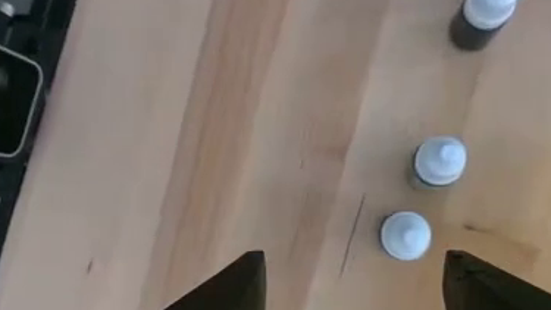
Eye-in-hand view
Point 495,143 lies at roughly 19.9 centimetres from the camera.
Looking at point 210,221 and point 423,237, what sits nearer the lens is point 423,237.
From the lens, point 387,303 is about 19.6 centimetres away.
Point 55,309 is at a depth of 21.8 centimetres.
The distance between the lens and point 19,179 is 23.0 centimetres.
